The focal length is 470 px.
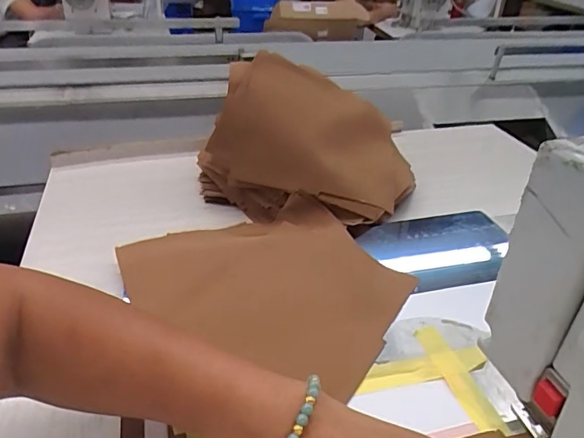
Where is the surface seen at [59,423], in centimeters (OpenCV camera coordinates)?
(-18.5, 16.2, 37.6)

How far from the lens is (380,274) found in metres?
0.497

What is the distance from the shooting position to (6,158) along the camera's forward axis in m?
1.069

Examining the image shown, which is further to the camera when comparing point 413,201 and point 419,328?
point 413,201

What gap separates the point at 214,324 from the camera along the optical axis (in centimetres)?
45.0

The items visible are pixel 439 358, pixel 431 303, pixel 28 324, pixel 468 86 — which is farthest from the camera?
pixel 468 86

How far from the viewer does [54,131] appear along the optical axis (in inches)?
42.09

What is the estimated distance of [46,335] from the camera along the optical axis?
30.5 centimetres

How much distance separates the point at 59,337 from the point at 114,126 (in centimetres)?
83.0

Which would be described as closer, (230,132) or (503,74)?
(230,132)

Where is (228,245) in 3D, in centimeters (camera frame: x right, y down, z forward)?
(-7.4, 3.1, 55.4)

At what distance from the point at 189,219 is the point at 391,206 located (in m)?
0.277

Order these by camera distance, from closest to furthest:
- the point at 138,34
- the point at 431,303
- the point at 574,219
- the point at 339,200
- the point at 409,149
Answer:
1. the point at 574,219
2. the point at 431,303
3. the point at 339,200
4. the point at 409,149
5. the point at 138,34

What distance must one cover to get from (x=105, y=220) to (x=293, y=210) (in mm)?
255

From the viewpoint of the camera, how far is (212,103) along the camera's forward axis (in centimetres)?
107.2

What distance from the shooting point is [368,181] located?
2.122 ft

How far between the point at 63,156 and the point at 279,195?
37.9 centimetres

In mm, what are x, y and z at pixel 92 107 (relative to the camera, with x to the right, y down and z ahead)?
(-453, -254, 1081)

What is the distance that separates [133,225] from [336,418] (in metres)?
0.415

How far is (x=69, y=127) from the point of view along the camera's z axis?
3.491ft

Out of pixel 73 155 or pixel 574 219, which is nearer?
pixel 574 219

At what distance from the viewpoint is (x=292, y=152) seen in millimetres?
623

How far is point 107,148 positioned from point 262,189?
12.41 inches
